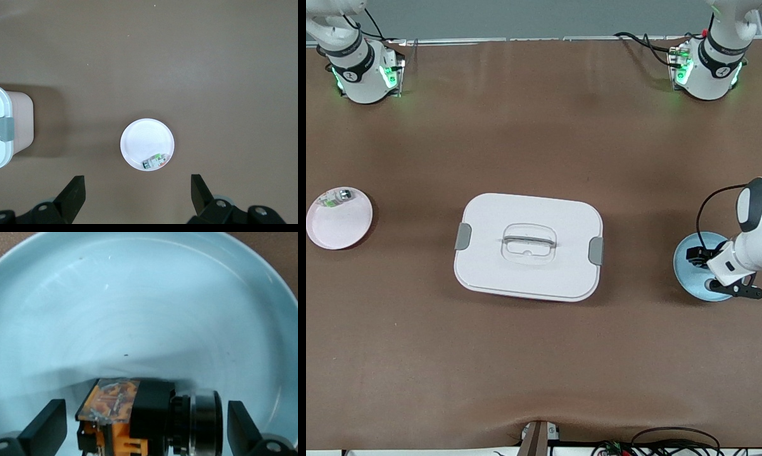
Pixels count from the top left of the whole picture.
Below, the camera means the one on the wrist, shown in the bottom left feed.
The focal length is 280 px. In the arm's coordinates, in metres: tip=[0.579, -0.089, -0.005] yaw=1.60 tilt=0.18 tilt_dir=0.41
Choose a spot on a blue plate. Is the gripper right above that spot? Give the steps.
Blue plate: at (125, 300)
Where the gripper would land: (146, 415)
Error right in the image: about -0.008 m
Error up in the image: about 0.072 m
Image right, in the arm's axes = (cos(yaw), sin(yaw)) = (cos(1.60), sin(1.60)) = (-0.029, 1.000)
Image up, in the arm's axes = (-sin(yaw), cos(yaw)) = (-1.000, -0.029)
Move = error right * image right + error up * image up = -0.008 * (-0.029, 1.000) + 0.072 * (-1.000, -0.029) = (-0.072, -0.010) m
Target = tip + move = (0.579, -0.089) + (-0.072, -0.010) = (0.507, -0.099) m
Distance to move = sqrt((-0.072)^2 + (-0.010)^2) = 0.073 m
Lined up (within 0.02 m)? 0.073 >= 0.02, so no
